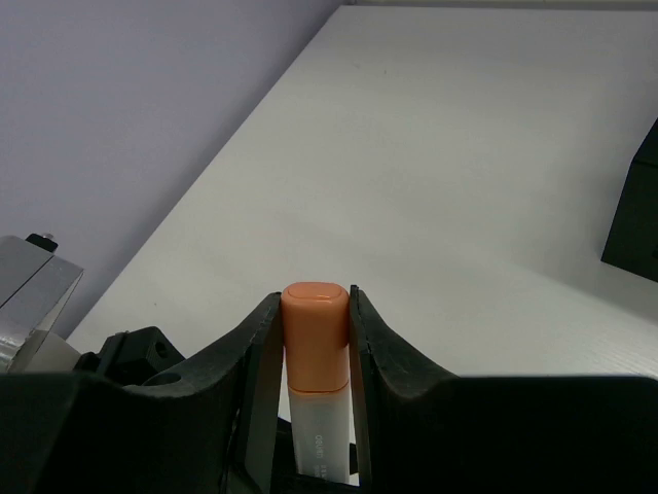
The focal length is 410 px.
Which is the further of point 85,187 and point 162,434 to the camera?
point 85,187

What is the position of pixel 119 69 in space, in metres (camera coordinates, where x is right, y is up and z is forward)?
(-0.261, 0.223, 0.496)

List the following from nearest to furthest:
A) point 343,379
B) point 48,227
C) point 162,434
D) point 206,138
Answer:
point 162,434 < point 343,379 < point 48,227 < point 206,138

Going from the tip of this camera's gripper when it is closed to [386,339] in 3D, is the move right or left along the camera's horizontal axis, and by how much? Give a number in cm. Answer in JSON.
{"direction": "right", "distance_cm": 1.9}

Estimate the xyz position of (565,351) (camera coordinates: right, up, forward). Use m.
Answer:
(0.178, -0.077, 0.304)

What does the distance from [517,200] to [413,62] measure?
260 millimetres

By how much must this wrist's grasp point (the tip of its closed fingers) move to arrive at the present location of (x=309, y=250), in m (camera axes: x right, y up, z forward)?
(-0.018, 0.019, 0.301)

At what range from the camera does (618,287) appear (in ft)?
1.02

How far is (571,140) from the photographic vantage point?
1.264 ft

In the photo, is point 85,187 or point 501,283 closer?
point 501,283

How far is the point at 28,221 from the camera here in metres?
0.49

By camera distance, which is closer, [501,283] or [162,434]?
[162,434]

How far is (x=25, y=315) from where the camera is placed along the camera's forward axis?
0.330 ft

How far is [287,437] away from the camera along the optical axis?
7.25 inches

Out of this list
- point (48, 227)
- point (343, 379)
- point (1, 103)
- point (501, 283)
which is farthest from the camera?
point (48, 227)

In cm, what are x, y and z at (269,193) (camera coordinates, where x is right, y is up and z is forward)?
(-7.8, 7.2, 52.1)

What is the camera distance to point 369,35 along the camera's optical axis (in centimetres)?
60.2

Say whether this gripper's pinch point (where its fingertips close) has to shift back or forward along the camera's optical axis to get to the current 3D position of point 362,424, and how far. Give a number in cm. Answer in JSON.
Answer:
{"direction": "back", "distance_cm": 6.7}

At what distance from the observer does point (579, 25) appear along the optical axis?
0.45m

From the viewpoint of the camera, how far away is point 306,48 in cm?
65.7

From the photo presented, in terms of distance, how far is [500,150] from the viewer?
41.2 cm

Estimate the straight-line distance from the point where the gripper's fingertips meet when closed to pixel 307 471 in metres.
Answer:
0.07

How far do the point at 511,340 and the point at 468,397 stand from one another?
32.5 centimetres

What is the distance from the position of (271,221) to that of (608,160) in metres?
0.35

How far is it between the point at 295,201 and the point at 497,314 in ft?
0.87

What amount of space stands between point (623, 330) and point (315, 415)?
0.866 ft

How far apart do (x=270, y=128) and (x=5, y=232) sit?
0.35m
